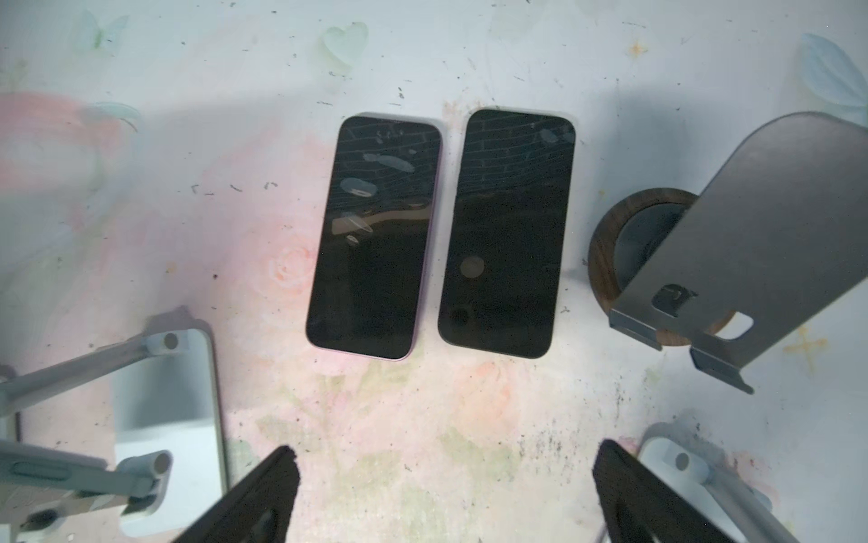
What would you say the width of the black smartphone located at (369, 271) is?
That'd be about 6.9cm.
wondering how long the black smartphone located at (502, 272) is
Roughly 14.7cm at its longest.
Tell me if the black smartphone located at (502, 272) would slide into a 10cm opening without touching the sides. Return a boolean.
True
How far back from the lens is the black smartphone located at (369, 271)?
19.7cm.
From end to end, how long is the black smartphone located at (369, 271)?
I'd say 14.6cm.
